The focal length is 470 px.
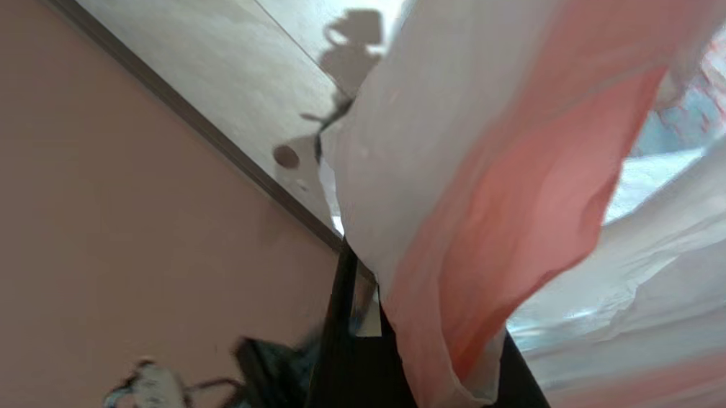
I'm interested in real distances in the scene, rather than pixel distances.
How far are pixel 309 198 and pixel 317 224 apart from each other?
0.244 feet

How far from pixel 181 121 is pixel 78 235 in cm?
29.9

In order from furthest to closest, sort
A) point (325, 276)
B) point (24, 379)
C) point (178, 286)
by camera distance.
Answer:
point (325, 276) > point (178, 286) > point (24, 379)

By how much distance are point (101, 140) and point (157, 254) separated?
22.4 centimetres

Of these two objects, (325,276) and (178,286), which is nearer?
(178,286)

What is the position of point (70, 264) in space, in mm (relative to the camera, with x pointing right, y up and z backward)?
(-461, -95, -717)

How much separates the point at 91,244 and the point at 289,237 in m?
0.382

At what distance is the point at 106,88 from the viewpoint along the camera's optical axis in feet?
2.770

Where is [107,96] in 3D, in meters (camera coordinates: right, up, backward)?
(-0.470, 0.198, -0.842)

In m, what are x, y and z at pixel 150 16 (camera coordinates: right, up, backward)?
(-0.379, 0.334, -0.820)

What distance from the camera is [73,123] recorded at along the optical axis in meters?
0.788

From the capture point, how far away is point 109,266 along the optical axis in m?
0.753

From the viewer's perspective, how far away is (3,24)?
0.765 meters

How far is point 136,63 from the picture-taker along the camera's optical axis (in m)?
0.892

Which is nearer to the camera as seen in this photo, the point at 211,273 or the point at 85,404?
the point at 85,404

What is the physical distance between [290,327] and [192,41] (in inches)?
22.64

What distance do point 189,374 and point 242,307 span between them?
0.153 m

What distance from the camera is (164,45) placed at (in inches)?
33.63

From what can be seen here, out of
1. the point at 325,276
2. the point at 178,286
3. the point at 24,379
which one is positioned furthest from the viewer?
the point at 325,276

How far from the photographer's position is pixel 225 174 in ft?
3.112

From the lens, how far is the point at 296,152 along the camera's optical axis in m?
0.930

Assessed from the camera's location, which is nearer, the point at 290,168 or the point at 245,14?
the point at 245,14

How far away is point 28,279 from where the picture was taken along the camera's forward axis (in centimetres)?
67.5
